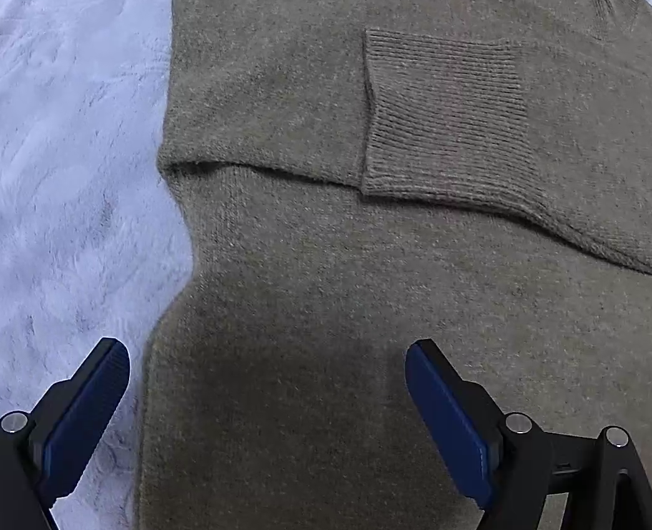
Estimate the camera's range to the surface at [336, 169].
around 15.1 cm

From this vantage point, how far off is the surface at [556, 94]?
around 16.4 cm

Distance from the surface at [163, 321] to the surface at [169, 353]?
around 1.3 cm

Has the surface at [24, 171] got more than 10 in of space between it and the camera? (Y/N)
N

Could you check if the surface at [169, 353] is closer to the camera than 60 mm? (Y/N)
N

